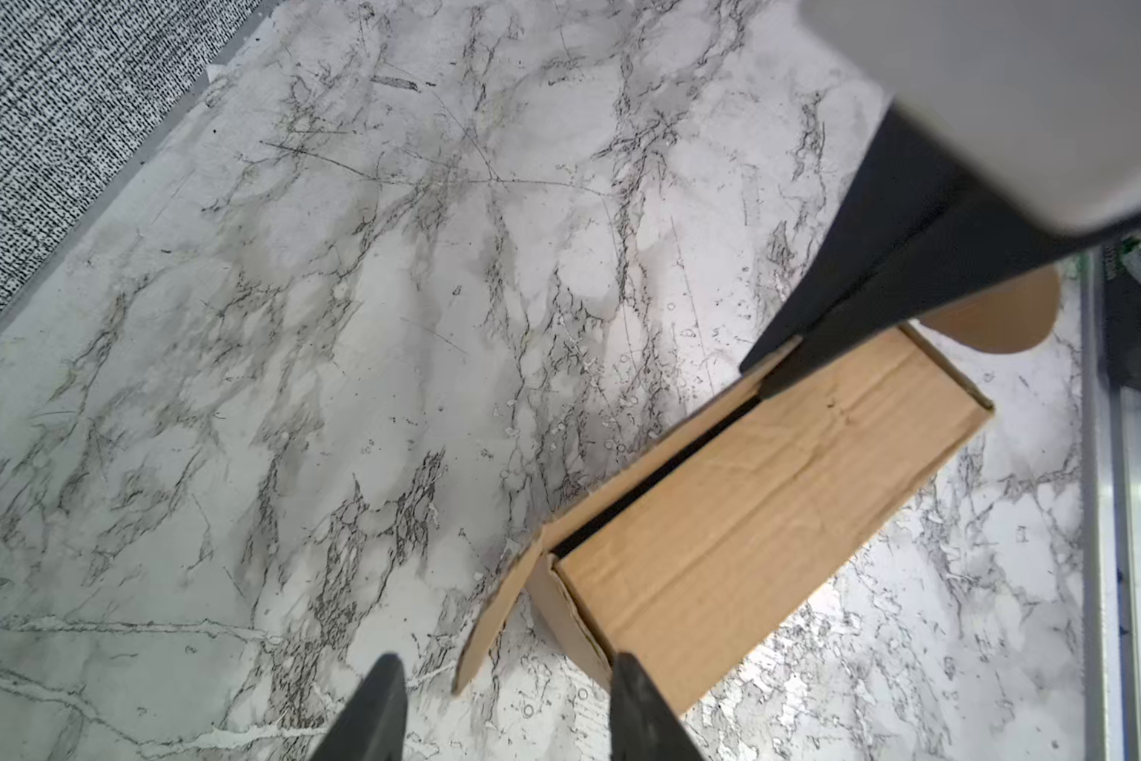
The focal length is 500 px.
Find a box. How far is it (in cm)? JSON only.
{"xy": [672, 567], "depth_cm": 14.0}
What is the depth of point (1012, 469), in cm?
31.0
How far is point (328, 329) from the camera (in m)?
0.339
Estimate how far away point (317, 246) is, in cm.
36.3
